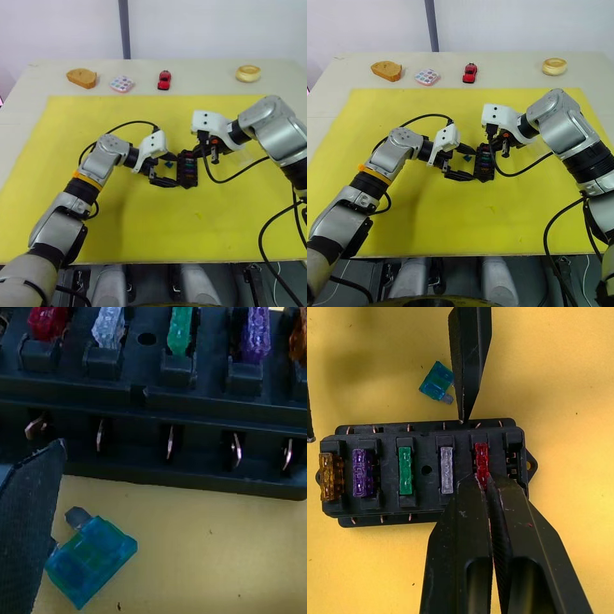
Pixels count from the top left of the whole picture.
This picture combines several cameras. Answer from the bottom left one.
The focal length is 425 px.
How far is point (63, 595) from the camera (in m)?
0.10
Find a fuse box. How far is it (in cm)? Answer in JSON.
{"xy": [148, 404], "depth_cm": 10.4}
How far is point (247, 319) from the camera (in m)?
0.11
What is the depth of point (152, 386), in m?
0.10
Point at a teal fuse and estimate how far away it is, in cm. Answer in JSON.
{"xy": [91, 561], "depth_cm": 9.9}
